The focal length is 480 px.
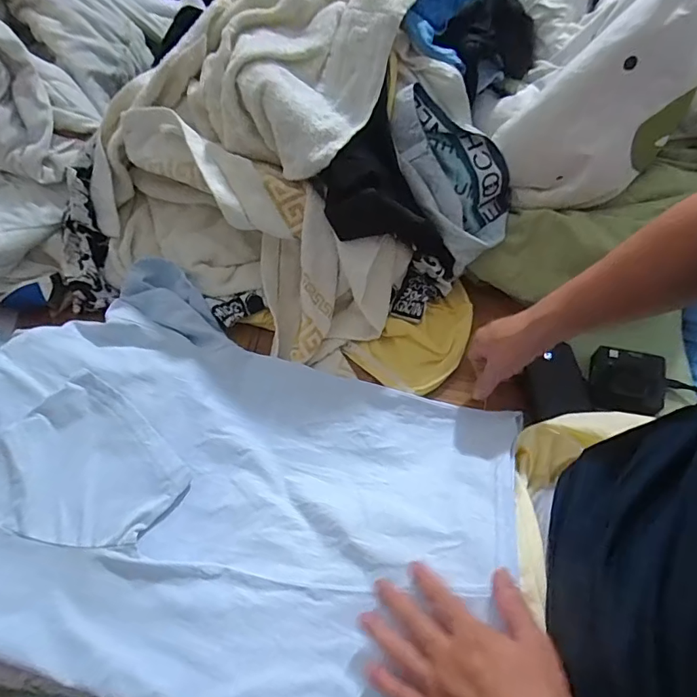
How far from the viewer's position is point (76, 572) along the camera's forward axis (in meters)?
0.454

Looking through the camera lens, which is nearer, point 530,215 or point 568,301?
point 568,301

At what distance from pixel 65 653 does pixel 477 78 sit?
767mm

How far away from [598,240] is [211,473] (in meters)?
0.526

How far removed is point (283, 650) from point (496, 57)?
2.273 ft

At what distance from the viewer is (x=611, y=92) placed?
530 millimetres

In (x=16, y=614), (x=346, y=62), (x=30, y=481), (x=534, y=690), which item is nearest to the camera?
(x=534, y=690)

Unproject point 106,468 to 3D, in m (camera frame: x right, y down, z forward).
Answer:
(-0.260, 0.129, 0.511)

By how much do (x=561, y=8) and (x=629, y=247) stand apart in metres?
0.397

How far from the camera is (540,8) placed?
0.607 meters

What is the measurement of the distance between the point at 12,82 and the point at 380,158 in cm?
49.3

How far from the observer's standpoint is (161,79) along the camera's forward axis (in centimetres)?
58.2

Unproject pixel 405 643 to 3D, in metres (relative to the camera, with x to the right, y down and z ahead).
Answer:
(0.043, 0.223, 0.358)

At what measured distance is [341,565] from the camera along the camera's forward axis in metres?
0.458

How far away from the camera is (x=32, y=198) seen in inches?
25.34

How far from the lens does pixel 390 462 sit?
1.829 ft

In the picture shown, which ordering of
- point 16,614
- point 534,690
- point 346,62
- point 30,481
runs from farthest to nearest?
point 346,62
point 30,481
point 16,614
point 534,690

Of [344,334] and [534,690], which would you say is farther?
[344,334]

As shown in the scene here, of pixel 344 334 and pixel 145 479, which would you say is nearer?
pixel 145 479

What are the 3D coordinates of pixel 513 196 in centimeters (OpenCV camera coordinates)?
(21.2, -19.6, 61.0)

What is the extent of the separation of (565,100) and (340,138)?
0.259m

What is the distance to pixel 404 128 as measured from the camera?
566 mm

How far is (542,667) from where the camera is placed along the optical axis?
1.014ft
